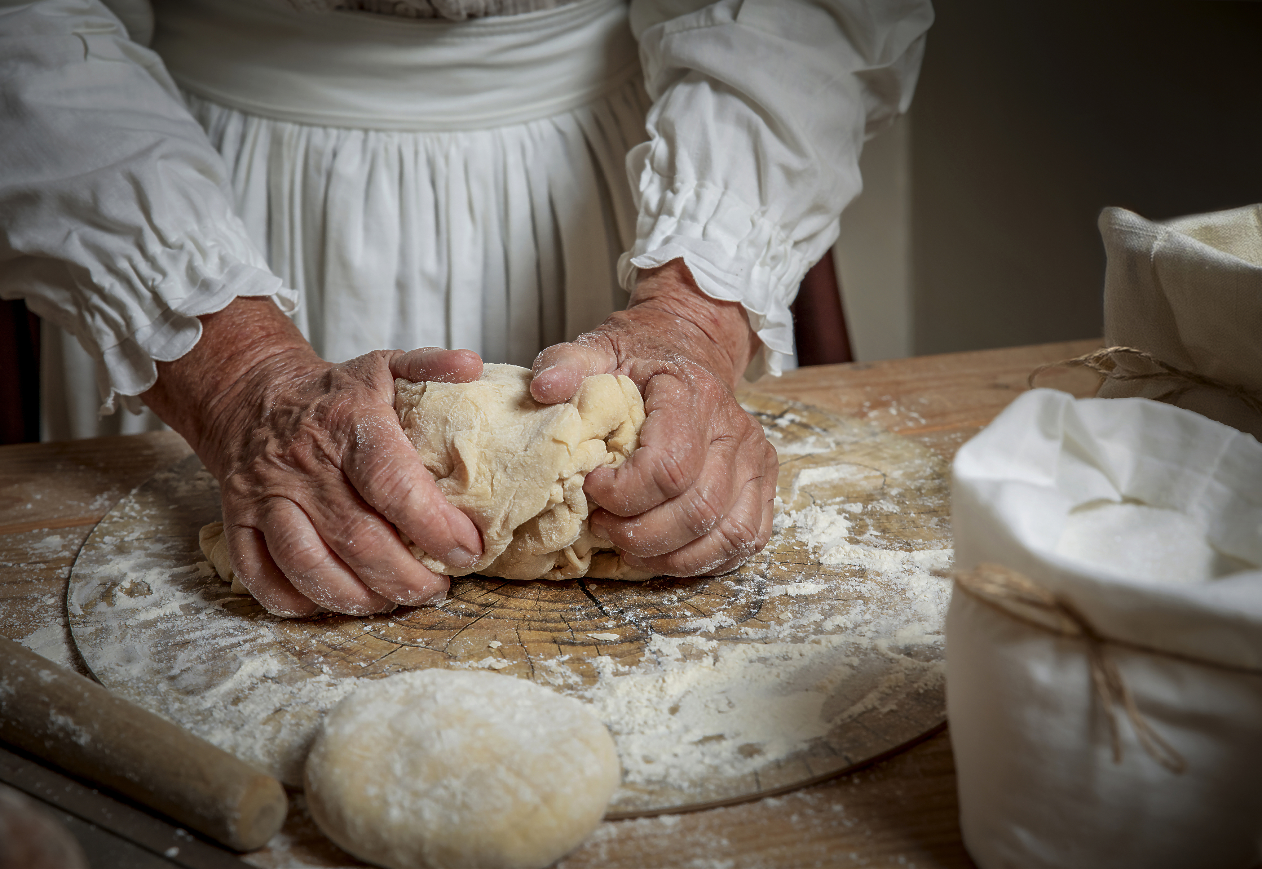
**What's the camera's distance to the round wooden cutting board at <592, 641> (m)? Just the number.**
0.567

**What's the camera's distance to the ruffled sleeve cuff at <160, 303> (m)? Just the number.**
0.695

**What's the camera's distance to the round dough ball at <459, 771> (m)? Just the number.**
0.442

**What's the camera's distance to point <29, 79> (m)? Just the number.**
0.724

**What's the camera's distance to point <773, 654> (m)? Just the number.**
0.546

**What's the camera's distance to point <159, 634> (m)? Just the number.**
0.577

